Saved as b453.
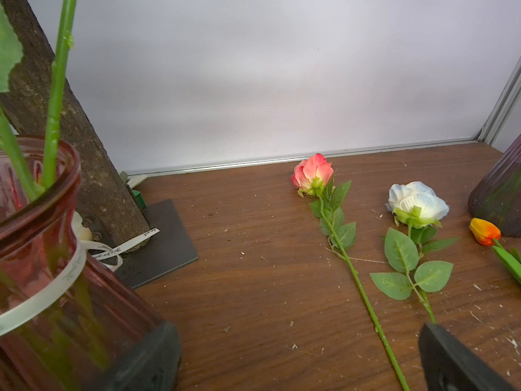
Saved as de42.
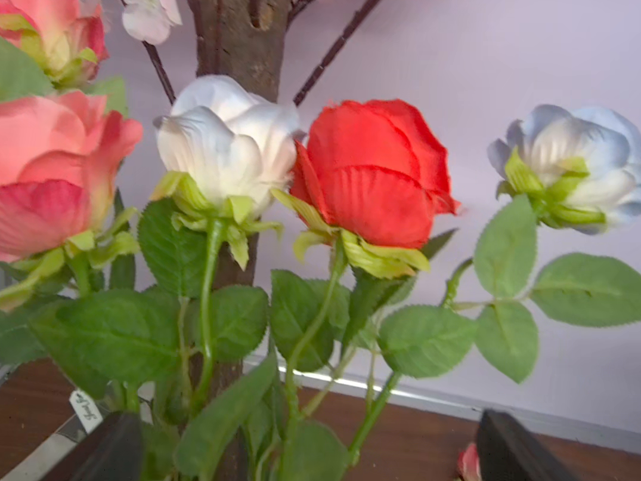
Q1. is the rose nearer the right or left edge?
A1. Left.

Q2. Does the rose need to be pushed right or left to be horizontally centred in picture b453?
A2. Left.

